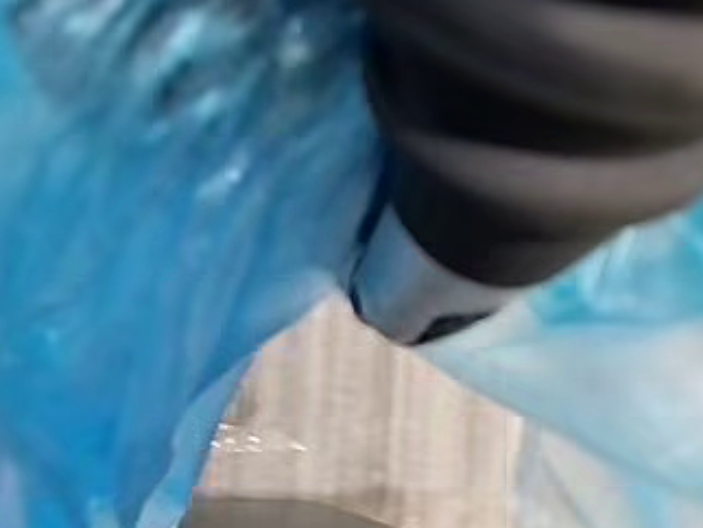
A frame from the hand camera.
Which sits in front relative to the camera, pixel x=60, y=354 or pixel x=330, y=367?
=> pixel x=60, y=354
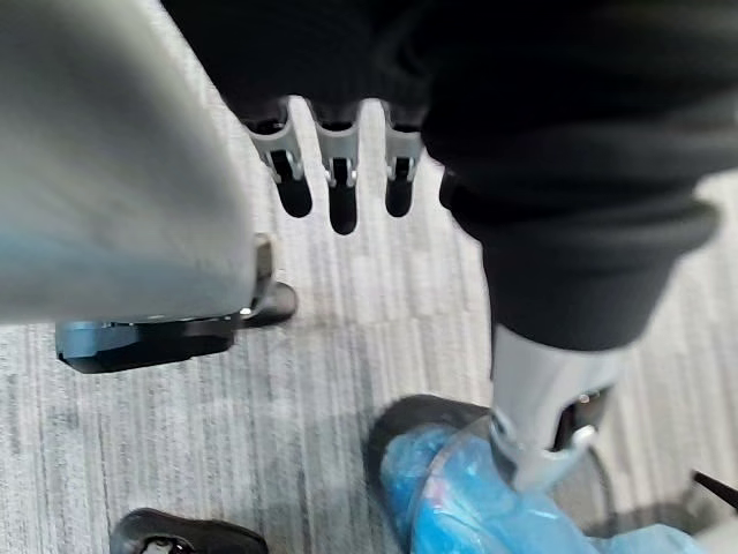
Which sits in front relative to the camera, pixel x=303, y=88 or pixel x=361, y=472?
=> pixel x=303, y=88
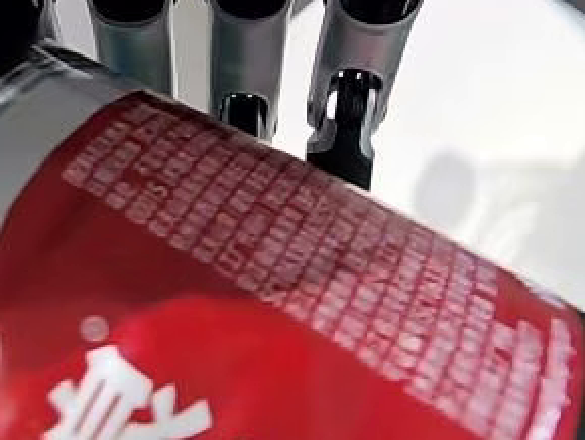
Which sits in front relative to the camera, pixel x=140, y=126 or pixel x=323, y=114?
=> pixel x=140, y=126
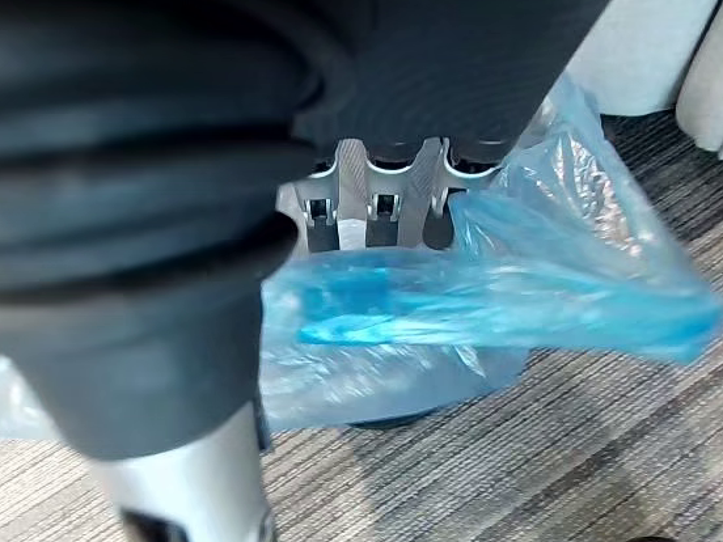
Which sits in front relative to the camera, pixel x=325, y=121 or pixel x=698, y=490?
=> pixel x=325, y=121
